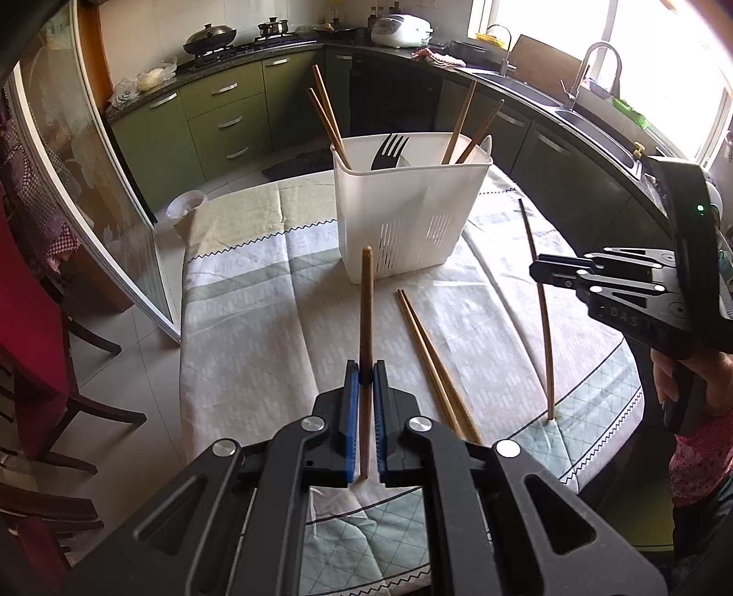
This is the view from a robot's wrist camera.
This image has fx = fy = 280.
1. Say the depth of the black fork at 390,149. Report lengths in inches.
9.7 inches
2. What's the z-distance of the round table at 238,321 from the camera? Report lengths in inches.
11.9 inches
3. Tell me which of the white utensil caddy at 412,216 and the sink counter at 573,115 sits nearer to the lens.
the white utensil caddy
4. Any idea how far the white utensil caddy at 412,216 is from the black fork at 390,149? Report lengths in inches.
2.8 inches
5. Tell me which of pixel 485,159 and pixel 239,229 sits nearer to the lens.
pixel 485,159
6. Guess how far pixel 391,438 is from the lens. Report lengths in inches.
3.0 inches
